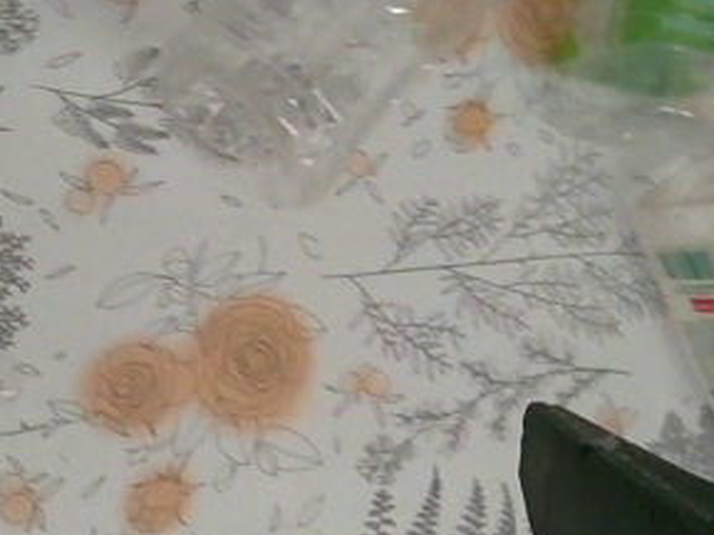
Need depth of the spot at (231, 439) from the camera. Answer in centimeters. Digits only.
32.2
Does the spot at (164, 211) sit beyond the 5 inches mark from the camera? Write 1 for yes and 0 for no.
1
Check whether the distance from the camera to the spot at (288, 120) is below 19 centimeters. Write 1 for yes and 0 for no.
0
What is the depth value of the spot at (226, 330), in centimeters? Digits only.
32.2
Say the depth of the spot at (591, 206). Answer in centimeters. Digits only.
39.2
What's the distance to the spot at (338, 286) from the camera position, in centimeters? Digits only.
34.1
